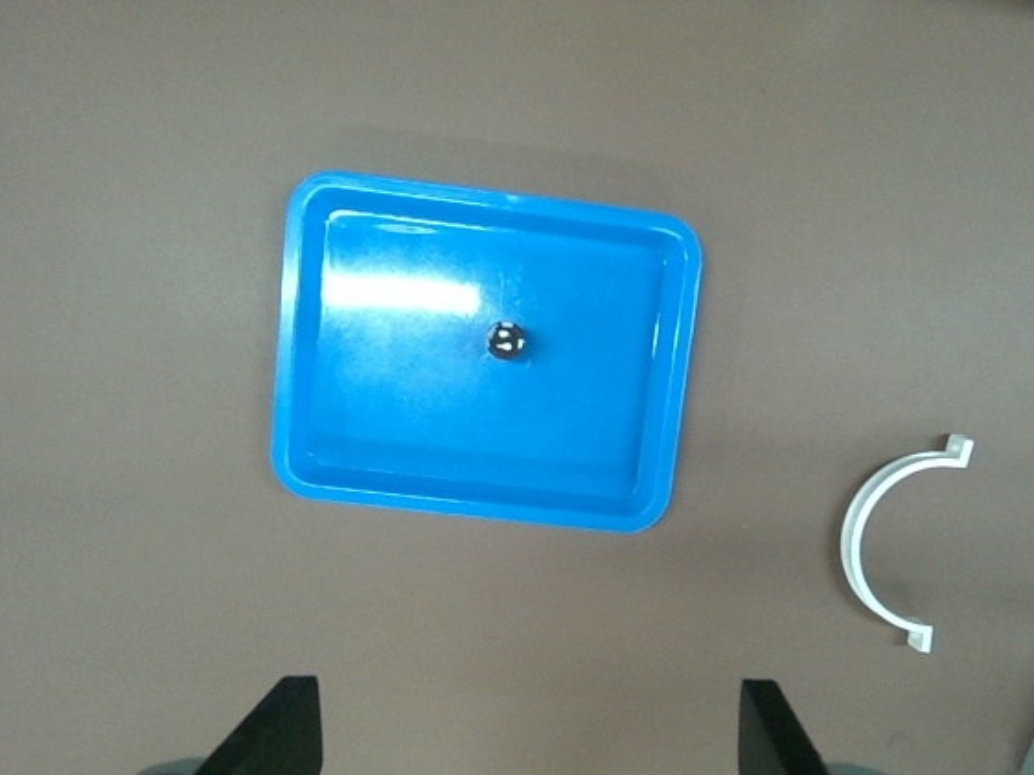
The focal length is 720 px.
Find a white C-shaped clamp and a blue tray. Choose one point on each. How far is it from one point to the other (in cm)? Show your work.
White C-shaped clamp: pixel (955, 459), depth ~ 61.9 cm
Blue tray: pixel (484, 348), depth ~ 60.9 cm
Difference across the image ~ 42.0 cm
Depth difference = 61.9 - 60.9 = 1.0 cm
Distance = sqrt(difference across the image**2 + depth difference**2) = sqrt(42.0**2 + 1.0**2) = 42.0 cm
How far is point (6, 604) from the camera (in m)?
0.616
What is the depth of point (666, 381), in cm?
59.6
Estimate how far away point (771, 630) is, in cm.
65.6
